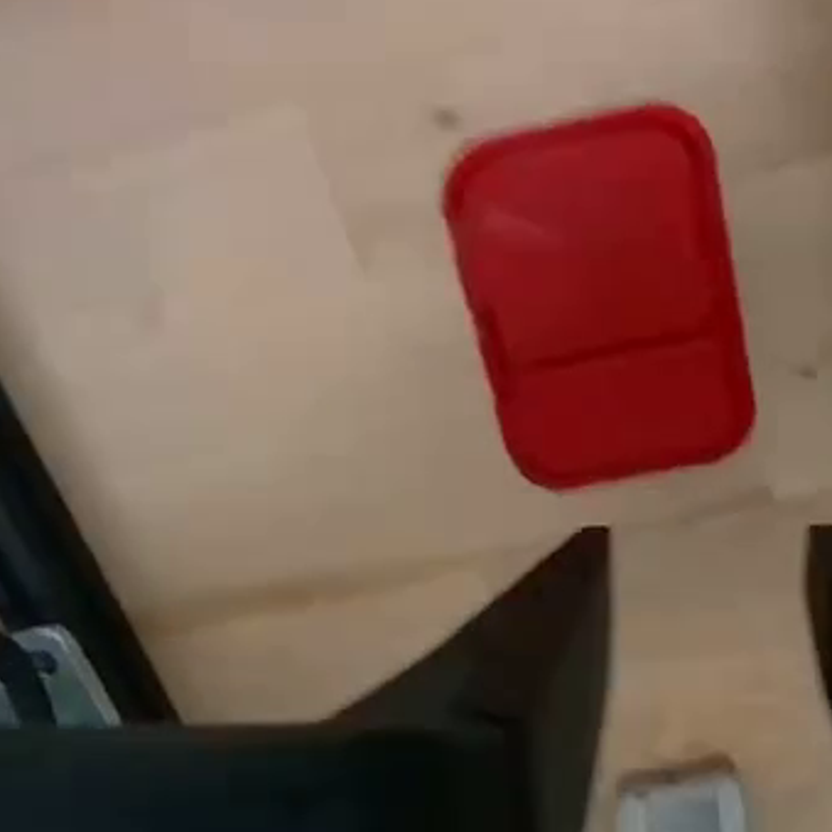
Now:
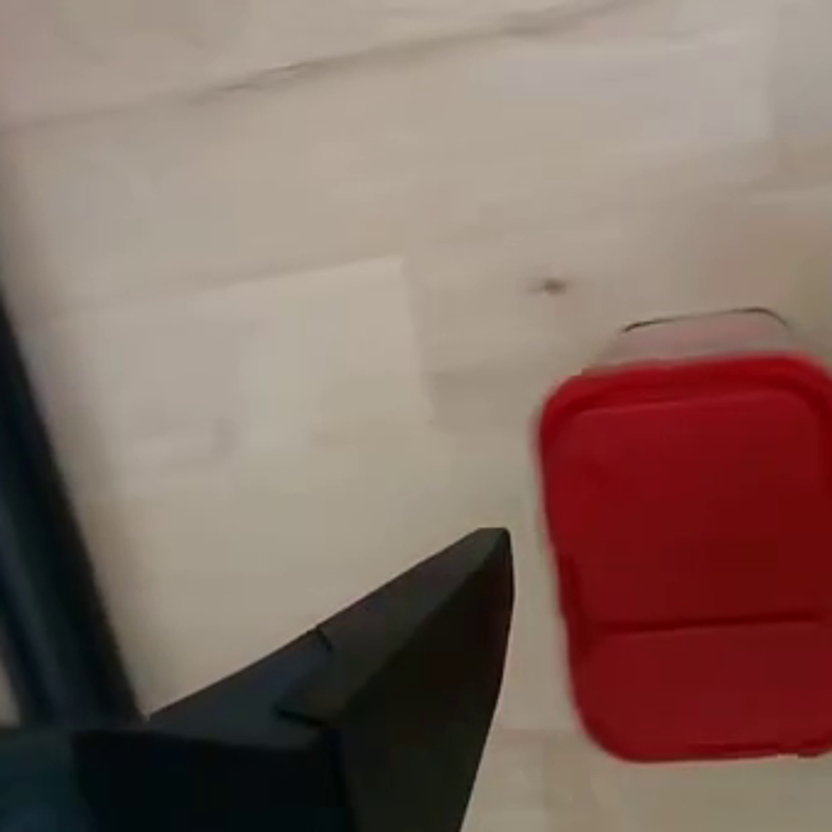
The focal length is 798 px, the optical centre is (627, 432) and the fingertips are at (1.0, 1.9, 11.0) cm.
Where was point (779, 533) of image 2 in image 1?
[664, 260]
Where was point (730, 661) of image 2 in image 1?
[635, 383]
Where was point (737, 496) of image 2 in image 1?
[625, 230]
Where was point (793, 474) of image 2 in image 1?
[670, 205]
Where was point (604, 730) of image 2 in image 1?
[535, 461]
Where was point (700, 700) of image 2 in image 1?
[614, 421]
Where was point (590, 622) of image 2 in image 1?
[512, 364]
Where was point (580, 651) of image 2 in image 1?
[506, 396]
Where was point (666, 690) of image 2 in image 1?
[584, 416]
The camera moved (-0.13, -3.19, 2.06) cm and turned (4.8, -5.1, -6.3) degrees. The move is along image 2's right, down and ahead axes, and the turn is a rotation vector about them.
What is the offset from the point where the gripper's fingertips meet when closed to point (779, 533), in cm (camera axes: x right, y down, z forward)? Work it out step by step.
In image 1: (664, 260)
Lens distortion: small
With the camera's turn undone = (664, 260) rotated by (-4.8, 5.1, 6.3) degrees = (750, 336)
Disparity in y = 336 - 533 = -197 px
Pixels from centre = 336 - 432 = -96 px
Depth = (focal length * move down - pixels from centre * move ahead) / disparity = (798 * (-3.19) - (-96) * 2.06) / (-197) = (-2545.62 - (-197.76)) / (-197) = -2347.86 / (-197) = 11.9 cm
Right of the camera = (x - centre x) * depth / focal length = (779 - 627) * 11.9 / 798 = 2.3 cm
Down from the camera = (y - centre y) * depth / focal length = (533 - 432) * 11.9 / 798 = 1.5 cm
Offset = (right, down, depth) - fingertips = (2.3, 1.5, 11.9) - (1.0, 1.9, 11.0) = (1.3, -0.4, 0.9) cm
Between the fingers? maybe
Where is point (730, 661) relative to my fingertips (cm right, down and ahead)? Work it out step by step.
In image 1: (635, 383)
Lens distortion: small
With the camera's turn undone = (635, 383) rotated by (-4.8, 5.1, 6.3) degrees = (708, 455)
Disparity in y = 455 - 661 = -206 px
Pixels from centre = 455 - 432 = 23 px
Depth = (focal length * move down - pixels from centre * move ahead) / disparity = (798 * (-3.19) - 23 * 2.06) / (-206) = (-2545.62 - 47.38) / (-206) = -2593 / (-206) = 12.6 cm
Right of the camera = (x - centre x) * depth / focal length = (730 - 627) * 12.6 / 798 = 1.6 cm
Down from the camera = (y - centre y) * depth / focal length = (661 - 432) * 12.6 / 798 = 3.6 cm
Offset = (right, down, depth) - fingertips = (1.6, 3.6, 12.6) - (1.0, 1.9, 11.0) = (0.6, 1.7, 1.6) cm
Between the fingers? no
